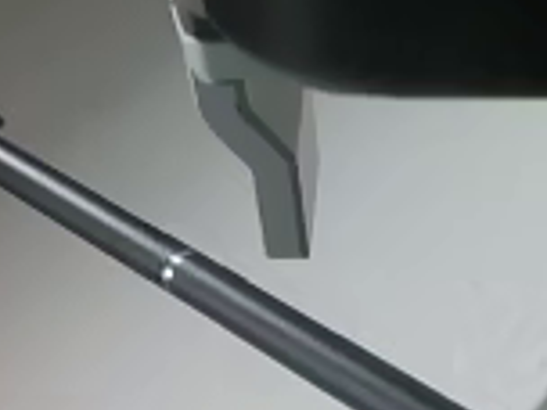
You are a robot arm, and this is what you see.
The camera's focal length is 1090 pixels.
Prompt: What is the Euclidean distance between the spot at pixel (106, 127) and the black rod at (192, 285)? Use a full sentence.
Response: Going straight from the spot at pixel (106, 127) to the black rod at (192, 285) covers 1.40 meters.

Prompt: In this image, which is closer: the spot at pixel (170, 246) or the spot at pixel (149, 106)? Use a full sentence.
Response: Checking the spot at pixel (170, 246) against the spot at pixel (149, 106), the one with less depth is the spot at pixel (170, 246).

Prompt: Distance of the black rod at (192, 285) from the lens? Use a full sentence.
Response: The black rod at (192, 285) appears at a camera distance of 0.65 meters.

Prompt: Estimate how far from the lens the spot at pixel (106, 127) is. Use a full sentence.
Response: The spot at pixel (106, 127) sits 2.02 meters from the camera.

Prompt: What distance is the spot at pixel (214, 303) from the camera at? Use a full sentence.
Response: The photo places the spot at pixel (214, 303) at a depth of 0.64 meters.

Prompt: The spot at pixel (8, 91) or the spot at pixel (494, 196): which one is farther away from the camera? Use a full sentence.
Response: Checking the spot at pixel (8, 91) against the spot at pixel (494, 196), the farther from the camera turns out to be the spot at pixel (8, 91).

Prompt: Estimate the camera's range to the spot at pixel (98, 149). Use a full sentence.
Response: In this image, the depth of the spot at pixel (98, 149) is roughly 1.98 meters.

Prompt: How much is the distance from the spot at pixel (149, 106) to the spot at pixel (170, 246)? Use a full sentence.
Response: The straight-line distance between the spot at pixel (149, 106) and the spot at pixel (170, 246) is 1.37 meters.

